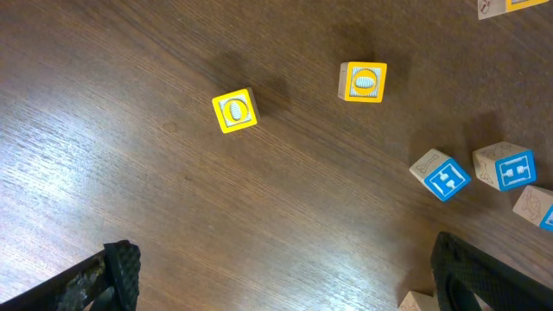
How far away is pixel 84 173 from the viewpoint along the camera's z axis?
0.930 ft

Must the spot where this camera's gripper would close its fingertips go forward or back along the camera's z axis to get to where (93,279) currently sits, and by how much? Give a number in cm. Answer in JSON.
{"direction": "back", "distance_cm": 2.4}

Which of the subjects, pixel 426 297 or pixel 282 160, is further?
pixel 426 297

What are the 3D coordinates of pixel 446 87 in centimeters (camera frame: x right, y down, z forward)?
(15.1, -6.1, 24.8)

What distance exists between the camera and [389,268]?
303mm

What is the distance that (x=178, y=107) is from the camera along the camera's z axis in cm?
26.2

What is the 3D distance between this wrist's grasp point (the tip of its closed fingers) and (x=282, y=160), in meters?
0.180

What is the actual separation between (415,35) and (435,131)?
8.8cm

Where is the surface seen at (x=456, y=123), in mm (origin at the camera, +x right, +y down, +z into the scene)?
(166, -30, 256)

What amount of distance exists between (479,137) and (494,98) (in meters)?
0.036

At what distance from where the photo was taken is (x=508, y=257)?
0.294 m

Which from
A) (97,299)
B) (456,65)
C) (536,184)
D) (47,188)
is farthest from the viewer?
(47,188)

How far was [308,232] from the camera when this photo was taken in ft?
0.964

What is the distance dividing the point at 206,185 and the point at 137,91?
0.360 ft

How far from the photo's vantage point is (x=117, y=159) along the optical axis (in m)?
0.278

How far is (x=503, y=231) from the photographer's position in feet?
0.937

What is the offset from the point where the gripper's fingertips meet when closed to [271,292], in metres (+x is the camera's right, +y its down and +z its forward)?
(-0.005, 0.121, 0.222)

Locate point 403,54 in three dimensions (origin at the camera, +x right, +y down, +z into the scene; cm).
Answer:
(11.0, -8.8, 24.2)

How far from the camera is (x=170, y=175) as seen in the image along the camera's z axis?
281mm

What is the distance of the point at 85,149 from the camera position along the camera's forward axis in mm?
276

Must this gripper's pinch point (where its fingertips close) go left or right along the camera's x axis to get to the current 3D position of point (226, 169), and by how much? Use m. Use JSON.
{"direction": "left", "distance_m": 0.048}

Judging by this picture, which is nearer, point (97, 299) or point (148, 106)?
point (97, 299)

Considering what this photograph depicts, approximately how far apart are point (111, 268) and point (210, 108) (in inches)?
7.84

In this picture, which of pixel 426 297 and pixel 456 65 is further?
pixel 426 297

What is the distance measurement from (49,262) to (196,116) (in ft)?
0.813

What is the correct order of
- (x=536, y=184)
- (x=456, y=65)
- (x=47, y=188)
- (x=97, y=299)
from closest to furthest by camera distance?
1. (x=97, y=299)
2. (x=456, y=65)
3. (x=536, y=184)
4. (x=47, y=188)

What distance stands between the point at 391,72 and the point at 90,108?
28.1 centimetres
